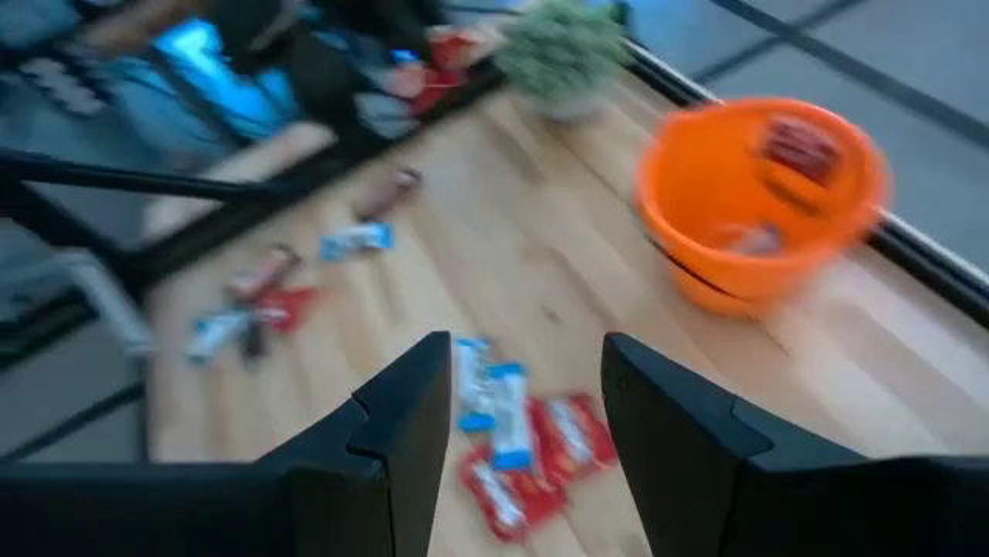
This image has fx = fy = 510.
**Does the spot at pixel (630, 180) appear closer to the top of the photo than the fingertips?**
Yes.

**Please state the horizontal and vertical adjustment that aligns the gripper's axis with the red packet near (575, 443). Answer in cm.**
Move the gripper 5.9 cm right and 22.3 cm down.

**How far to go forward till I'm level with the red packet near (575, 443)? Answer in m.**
The red packet near (575, 443) is 0.246 m ahead.

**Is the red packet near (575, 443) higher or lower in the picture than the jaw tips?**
The red packet near (575, 443) is lower in the picture.

